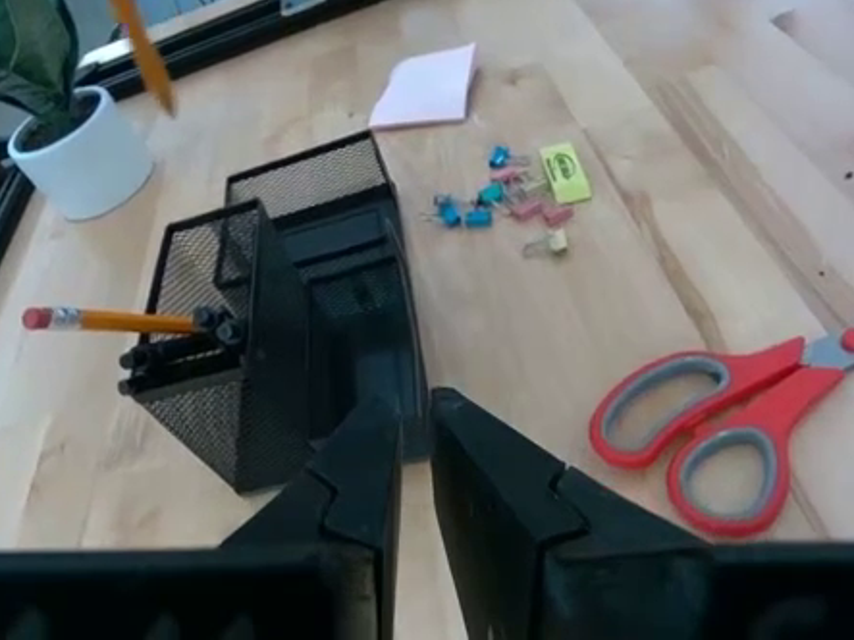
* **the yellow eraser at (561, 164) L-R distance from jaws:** 12.0 cm right
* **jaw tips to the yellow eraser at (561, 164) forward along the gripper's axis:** 29.5 cm
